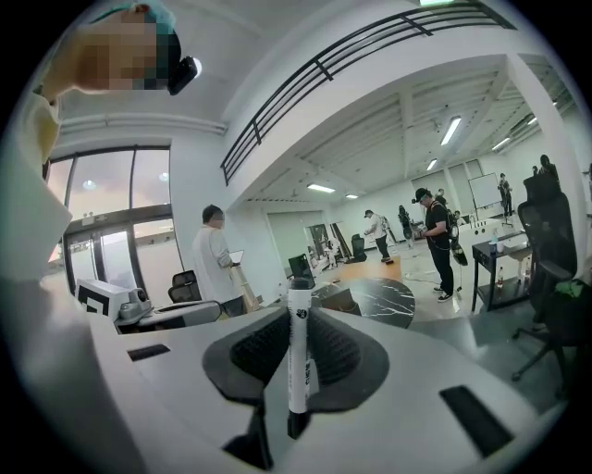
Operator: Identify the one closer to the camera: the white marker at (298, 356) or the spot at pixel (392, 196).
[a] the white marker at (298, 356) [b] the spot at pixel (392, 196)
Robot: [a]
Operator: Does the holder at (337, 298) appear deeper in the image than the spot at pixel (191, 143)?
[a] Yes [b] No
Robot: [b]
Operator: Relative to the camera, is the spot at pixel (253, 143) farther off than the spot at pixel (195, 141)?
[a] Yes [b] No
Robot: [b]
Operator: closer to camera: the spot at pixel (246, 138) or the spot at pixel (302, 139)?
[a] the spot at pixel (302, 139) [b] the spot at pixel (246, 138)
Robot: [a]
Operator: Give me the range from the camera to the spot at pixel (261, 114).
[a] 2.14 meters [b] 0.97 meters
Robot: [a]
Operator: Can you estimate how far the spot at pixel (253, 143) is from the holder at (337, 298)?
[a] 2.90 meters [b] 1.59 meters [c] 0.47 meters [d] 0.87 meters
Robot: [a]
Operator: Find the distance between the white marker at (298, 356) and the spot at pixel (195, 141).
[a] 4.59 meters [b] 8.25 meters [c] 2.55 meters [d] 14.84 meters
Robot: [a]
